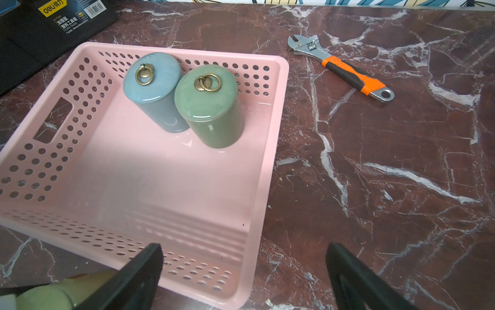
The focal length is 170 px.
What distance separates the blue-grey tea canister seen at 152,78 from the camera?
Roughly 8.6 in from the viewpoint.
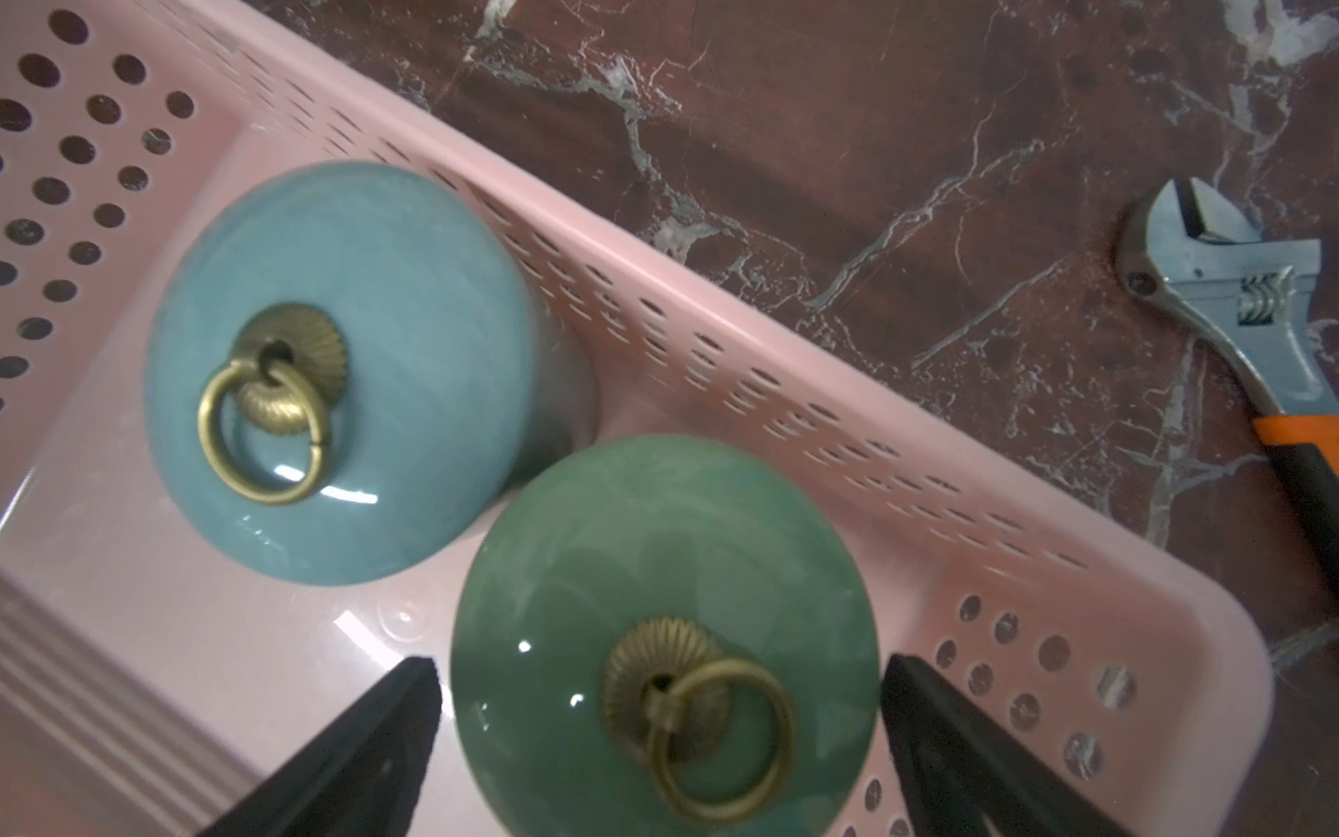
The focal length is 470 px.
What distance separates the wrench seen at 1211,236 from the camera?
Roughly 6.4 in from the viewpoint.
